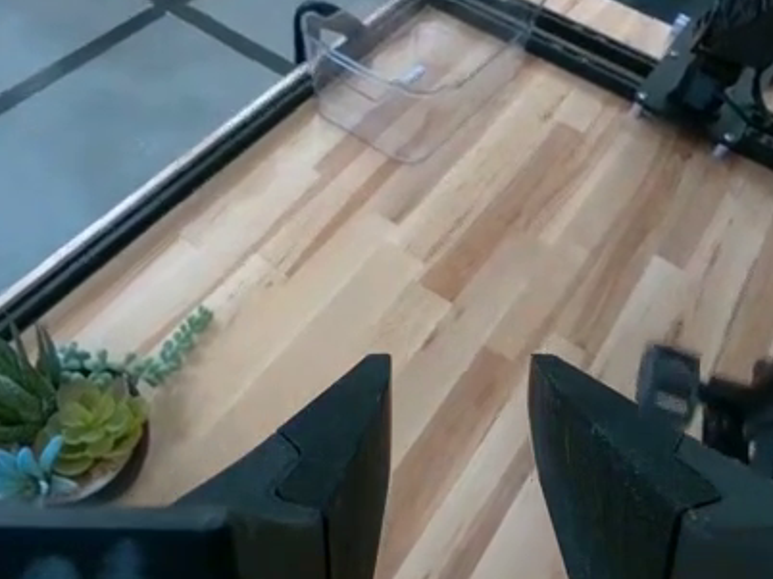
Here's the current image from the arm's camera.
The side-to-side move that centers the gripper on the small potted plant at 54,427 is 24.1 centimetres to the left.
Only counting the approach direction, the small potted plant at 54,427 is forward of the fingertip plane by 24.3 centimetres.
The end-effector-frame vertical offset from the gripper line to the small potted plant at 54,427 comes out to 17.2 centimetres down.
